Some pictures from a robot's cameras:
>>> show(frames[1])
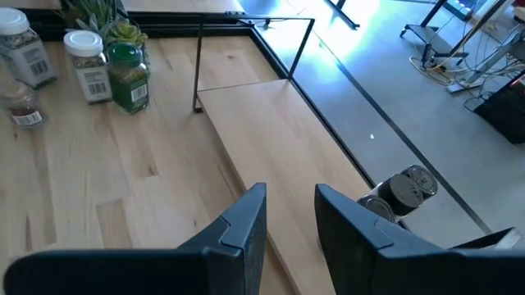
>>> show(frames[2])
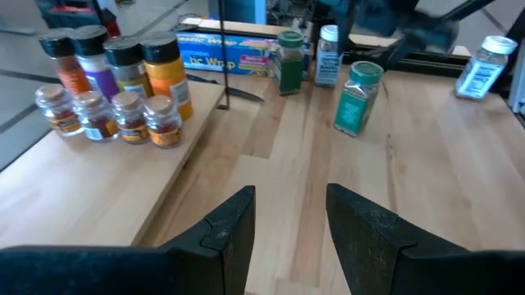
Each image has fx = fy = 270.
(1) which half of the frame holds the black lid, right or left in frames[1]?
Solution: right
